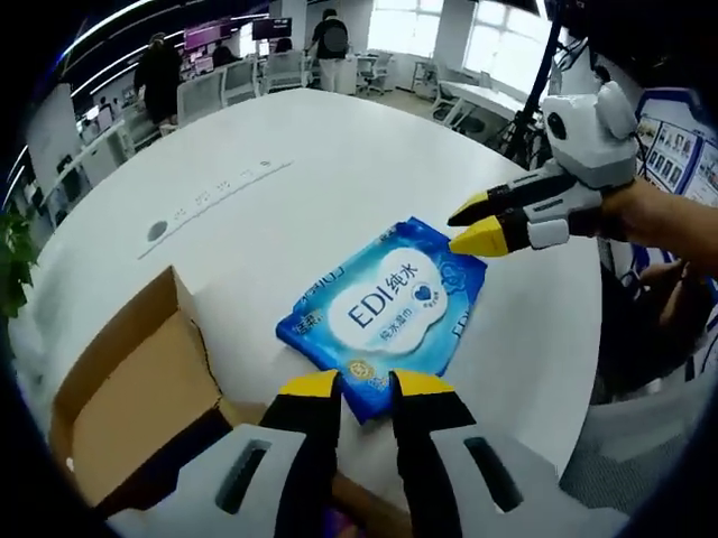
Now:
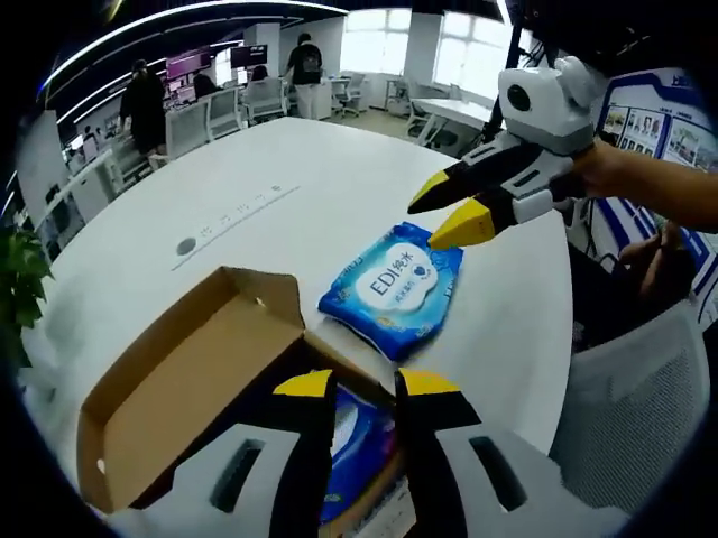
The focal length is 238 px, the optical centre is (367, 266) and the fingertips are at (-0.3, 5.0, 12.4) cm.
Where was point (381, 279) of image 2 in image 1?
[366, 303]
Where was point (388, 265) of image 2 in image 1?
[380, 281]
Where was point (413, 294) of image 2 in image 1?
[408, 329]
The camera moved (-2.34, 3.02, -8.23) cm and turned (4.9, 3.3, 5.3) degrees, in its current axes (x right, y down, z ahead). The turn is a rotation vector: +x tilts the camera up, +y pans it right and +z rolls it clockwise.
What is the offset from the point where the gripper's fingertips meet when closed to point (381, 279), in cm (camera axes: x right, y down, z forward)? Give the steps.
In image 1: (366, 303)
Lens distortion: small
Without the rotation = (366, 303) rotated by (-4.9, -3.3, -5.3) degrees = (357, 325)
Parallax in y = 325 - 279 = 46 px
Pixels from centre = 325 - 266 = 59 px
Depth = (focal length * move down - pixels from centre * move ahead) / parallax = (238 * 3.02 - 59 * (-8.23)) / 46 = (718.76 - (-485.57)) / 46 = 1204.33 / 46 = 26.2 cm
Right of the camera = (x - centre x) * depth / focal length = (381 - 367) * 26.2 / 238 = 1.5 cm
Down from the camera = (y - centre y) * depth / focal length = (279 - 266) * 26.2 / 238 = 1.4 cm
From the fingertips = (right, down, depth) - fingertips = (1.5, 1.4, 26.2) - (-0.3, 5.0, 12.4) = (1.8, -3.6, 13.8) cm
Would the fingertips close on that exact spot? no
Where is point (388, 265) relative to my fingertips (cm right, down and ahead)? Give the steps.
In image 1: (380, 281)
Lens distortion: small
Without the rotation = (380, 281) rotated by (-4.9, -3.3, -5.3) degrees = (369, 301)
Parallax in y = 301 - 265 = 36 px
Pixels from centre = 301 - 266 = 35 px
Depth = (focal length * move down - pixels from centre * move ahead) / parallax = (238 * 3.02 - 35 * (-8.23)) / 36 = (718.76 - (-288.05)) / 36 = 1006.81 / 36 = 28.0 cm
Right of the camera = (x - centre x) * depth / focal length = (388 - 367) * 28.0 / 238 = 2.5 cm
Down from the camera = (y - centre y) * depth / focal length = (265 - 266) * 28.0 / 238 = -0.1 cm
From the fingertips = (right, down, depth) - fingertips = (2.5, -0.1, 28.0) - (-0.3, 5.0, 12.4) = (2.8, -5.1, 15.6) cm
Would the fingertips close on that exact spot? no
